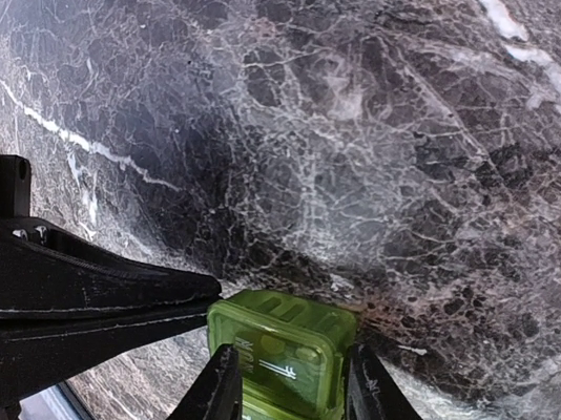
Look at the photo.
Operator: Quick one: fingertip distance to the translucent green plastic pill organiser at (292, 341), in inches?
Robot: It's 0.6 in.
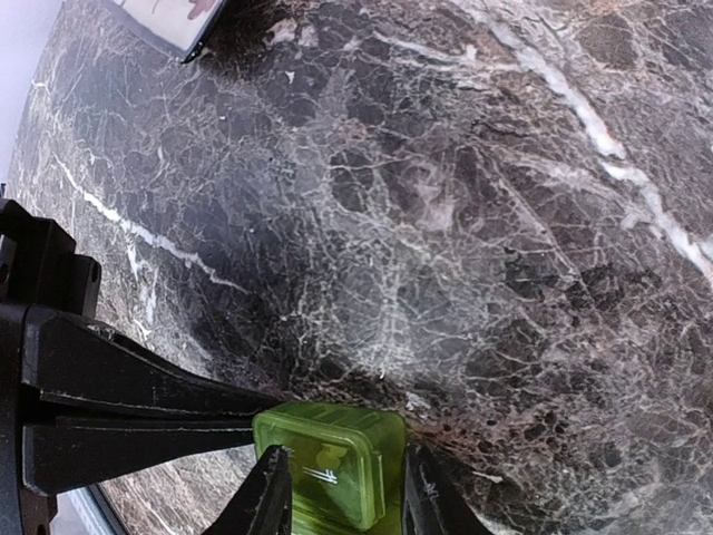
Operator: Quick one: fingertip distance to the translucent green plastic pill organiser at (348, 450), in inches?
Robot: It's 0.6 in.
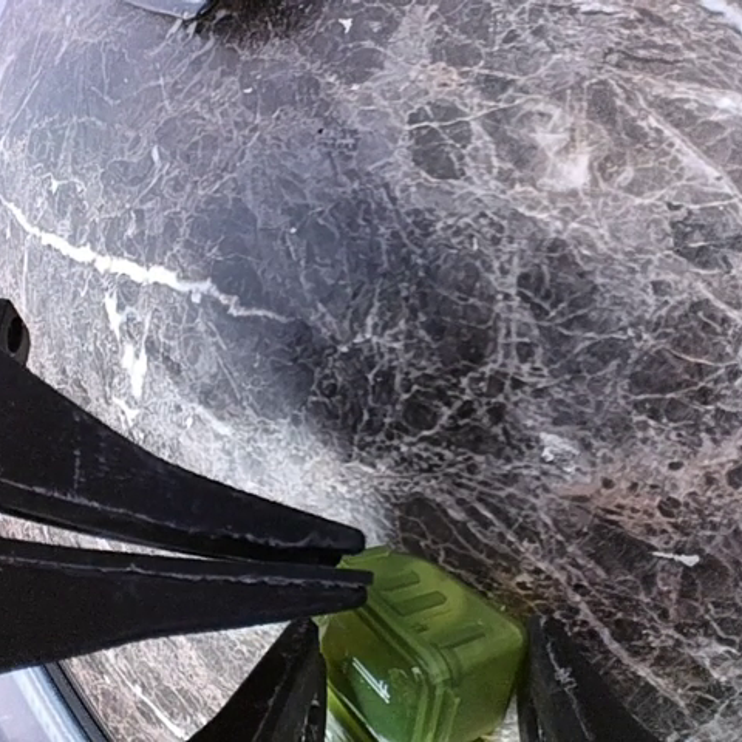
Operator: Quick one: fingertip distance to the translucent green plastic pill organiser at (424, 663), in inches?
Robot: It's 1.0 in.
